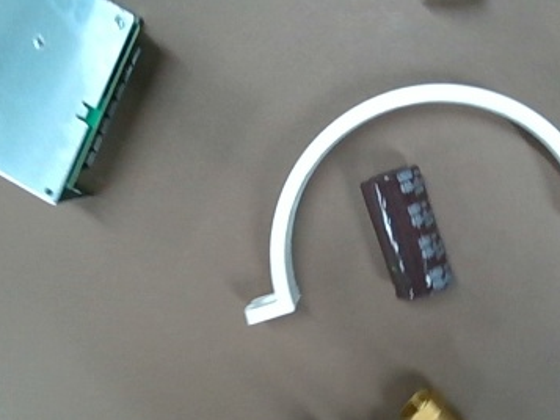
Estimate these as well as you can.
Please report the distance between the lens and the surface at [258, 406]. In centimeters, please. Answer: 34.0 cm.
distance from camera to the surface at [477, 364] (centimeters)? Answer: 31.0 cm.
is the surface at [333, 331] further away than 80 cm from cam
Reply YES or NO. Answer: NO.
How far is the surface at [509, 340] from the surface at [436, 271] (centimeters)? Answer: 6.4 cm.
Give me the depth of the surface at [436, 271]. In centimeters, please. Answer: 28.3 cm.
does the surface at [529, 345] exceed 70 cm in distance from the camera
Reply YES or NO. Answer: NO.
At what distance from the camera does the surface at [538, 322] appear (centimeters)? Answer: 30.0 cm.
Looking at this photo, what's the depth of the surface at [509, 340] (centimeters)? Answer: 30.5 cm.
